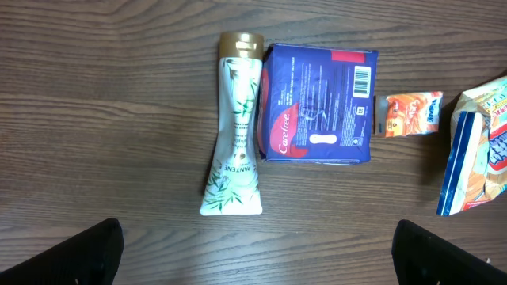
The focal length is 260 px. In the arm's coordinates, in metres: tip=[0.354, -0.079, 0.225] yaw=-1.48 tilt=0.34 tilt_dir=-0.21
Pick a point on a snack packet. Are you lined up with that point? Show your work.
Snack packet: at (476, 174)
Spot straight below the gripper: (235, 152)
Offset right in the picture: about 0.275 m
Offset up in the picture: about -0.025 m
Picture right, in the arm's axes = (cos(yaw), sin(yaw)) = (cos(-1.48), sin(-1.48)) = (0.091, -0.996)
Picture up, in the arm's axes = (-sin(yaw), cos(yaw)) = (0.996, 0.091)
Move = offset right * picture right + offset up * picture up = 0.275 * (0.091, -0.996) + (-0.025) * (0.996, 0.091) = (0.000, -0.276) m
New position = tip + move = (0.354, -0.079) + (0.000, -0.276) = (0.354, -0.355) m
Length of the move = sqrt(0.000^2 + (-0.276)^2) = 0.276 m
Lined up (within 0.02 m)? 0.276 >= 0.02, so no
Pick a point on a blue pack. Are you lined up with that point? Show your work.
Blue pack: at (315, 110)
Spot straight below the gripper: (235, 152)
Offset right in the picture: about 0.084 m
Offset up in the picture: about 0.047 m
Picture right, in the arm's axes = (cos(yaw), sin(yaw)) = (cos(-1.48), sin(-1.48)) = (0.091, -0.996)
Picture up, in the arm's axes = (-sin(yaw), cos(yaw)) = (0.996, 0.091)
Move = offset right * picture right + offset up * picture up = 0.084 * (0.091, -0.996) + 0.047 * (0.996, 0.091) = (0.054, -0.079) m
New position = tip + move = (0.354, -0.079) + (0.054, -0.079) = (0.408, -0.158) m
Length of the move = sqrt(0.054^2 + (-0.079)^2) = 0.096 m
Lined up (within 0.02 m)? 0.096 >= 0.02, so no
